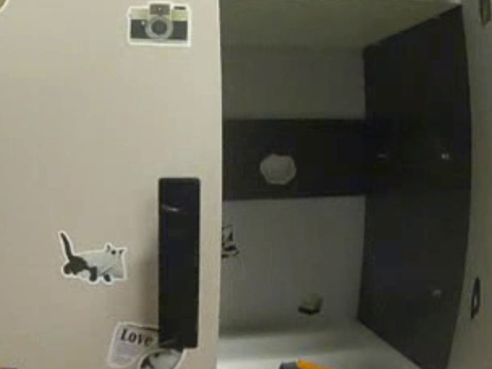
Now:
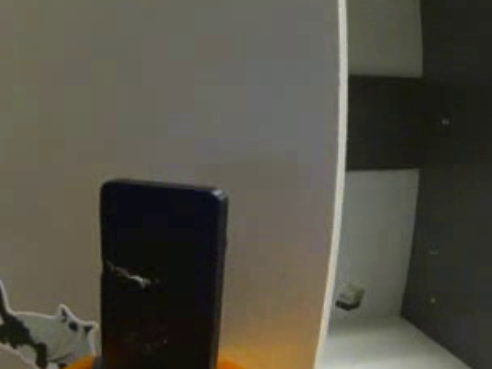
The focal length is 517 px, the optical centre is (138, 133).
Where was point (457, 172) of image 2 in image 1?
[390, 196]
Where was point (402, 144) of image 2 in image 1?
[353, 175]
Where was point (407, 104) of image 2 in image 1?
[354, 142]
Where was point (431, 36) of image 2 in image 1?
[369, 84]
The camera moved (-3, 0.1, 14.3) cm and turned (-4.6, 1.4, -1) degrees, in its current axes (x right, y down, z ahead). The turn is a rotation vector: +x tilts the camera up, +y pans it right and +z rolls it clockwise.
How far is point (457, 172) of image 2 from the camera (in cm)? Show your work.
In image 1: (390, 196)
Lens distortion: too large to triangulate
Depth ≈ 47.3 cm
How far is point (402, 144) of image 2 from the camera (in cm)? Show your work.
In image 1: (353, 175)
Lens distortion: too large to triangulate
Depth ≈ 56.1 cm
